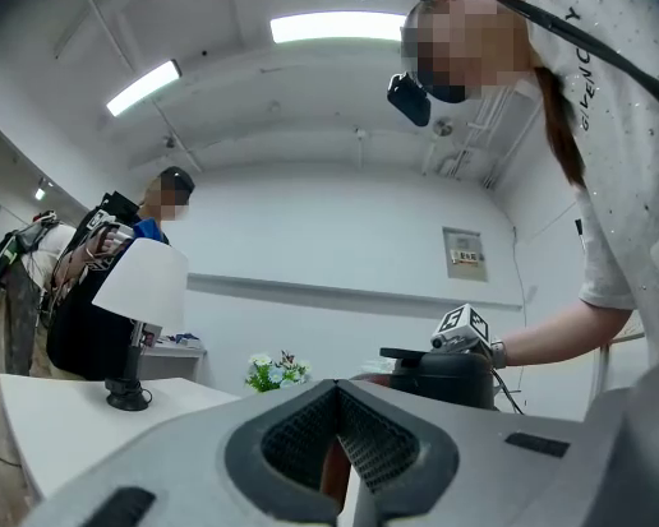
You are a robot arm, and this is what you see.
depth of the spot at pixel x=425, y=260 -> 1.78 meters
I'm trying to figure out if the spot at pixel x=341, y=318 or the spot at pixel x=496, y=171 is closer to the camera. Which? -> the spot at pixel x=341, y=318
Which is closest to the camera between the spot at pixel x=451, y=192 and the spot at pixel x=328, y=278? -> the spot at pixel x=328, y=278
